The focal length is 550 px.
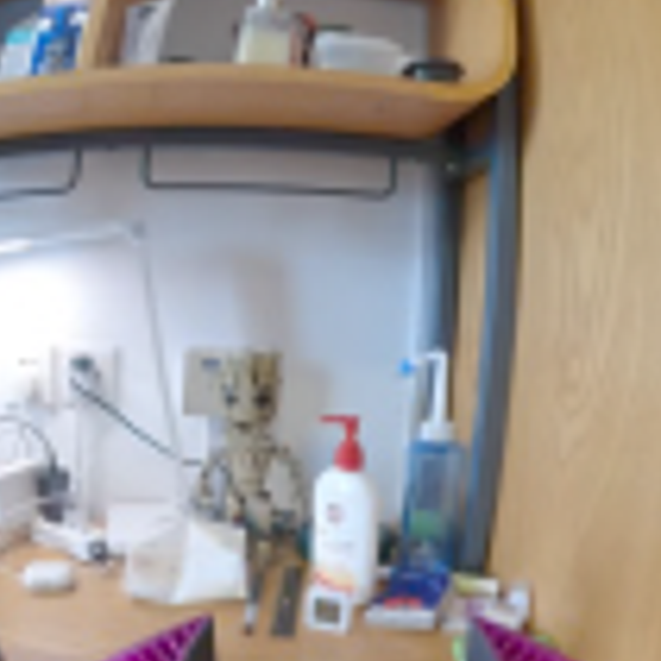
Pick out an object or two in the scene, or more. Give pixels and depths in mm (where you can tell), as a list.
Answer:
- white box (210,557): 523 mm
- red cap (349,456): 539 mm
- tall clear spray bottle (431,462)
- tall wooden panel (638,273): 373 mm

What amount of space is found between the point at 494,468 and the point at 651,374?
0.887 ft

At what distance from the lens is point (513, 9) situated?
50.6 cm

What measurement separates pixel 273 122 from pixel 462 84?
0.733 feet

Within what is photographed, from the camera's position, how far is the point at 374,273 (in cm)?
78.1

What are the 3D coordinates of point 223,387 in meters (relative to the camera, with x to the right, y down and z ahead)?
(-0.119, 0.061, 0.602)

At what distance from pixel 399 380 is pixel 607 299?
1.347 ft

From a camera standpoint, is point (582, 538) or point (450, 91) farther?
point (450, 91)

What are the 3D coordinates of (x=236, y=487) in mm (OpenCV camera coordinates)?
(-115, 187, 636)

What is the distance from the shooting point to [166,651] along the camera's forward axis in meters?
0.11

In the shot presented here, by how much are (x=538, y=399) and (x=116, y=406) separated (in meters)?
0.55

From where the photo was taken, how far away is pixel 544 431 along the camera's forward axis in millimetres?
503

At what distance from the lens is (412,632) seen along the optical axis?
476 millimetres

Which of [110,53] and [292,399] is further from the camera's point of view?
[292,399]

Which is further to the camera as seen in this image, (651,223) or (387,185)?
(387,185)

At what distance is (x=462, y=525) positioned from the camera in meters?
0.60

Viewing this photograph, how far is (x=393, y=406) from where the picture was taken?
0.79 m

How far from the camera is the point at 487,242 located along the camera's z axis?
57.9cm
